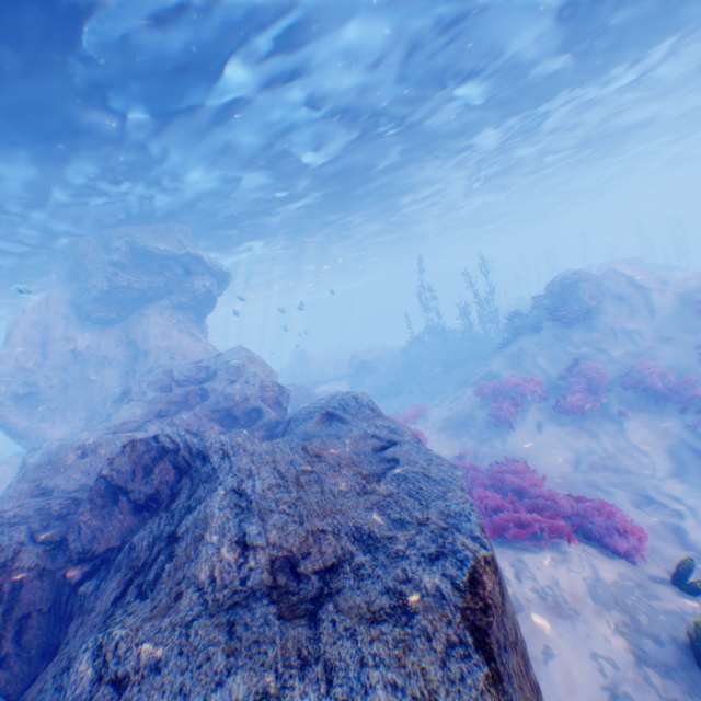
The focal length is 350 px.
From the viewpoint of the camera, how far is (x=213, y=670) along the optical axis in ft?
7.60

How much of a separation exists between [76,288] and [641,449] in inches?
975

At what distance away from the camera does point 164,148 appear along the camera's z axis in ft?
40.4

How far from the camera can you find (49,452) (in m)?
8.01

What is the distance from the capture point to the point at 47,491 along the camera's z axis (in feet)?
22.8

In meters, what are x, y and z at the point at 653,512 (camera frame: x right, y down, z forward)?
(6.86, 3.66, 7.94)

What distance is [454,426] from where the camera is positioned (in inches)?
565

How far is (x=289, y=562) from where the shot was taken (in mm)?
3295

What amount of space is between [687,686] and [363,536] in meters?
4.56

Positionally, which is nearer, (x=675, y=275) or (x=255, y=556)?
(x=255, y=556)

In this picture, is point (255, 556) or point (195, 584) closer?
point (195, 584)

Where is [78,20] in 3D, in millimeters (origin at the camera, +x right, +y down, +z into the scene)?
(-5724, -6945, 7371)

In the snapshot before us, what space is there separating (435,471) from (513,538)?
282 cm

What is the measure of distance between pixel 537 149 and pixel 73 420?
98.6 ft

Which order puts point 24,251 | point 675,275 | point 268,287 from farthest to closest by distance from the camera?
point 268,287
point 24,251
point 675,275

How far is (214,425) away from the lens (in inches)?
386

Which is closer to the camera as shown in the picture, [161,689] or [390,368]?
[161,689]

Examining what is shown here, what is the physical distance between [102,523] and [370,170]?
18837mm

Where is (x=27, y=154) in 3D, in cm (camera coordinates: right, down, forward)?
(-999, -605, 1085)

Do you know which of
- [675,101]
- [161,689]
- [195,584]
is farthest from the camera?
[675,101]

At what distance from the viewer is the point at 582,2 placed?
10.8 meters

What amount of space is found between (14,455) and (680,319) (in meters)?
27.7

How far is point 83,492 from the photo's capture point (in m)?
6.91
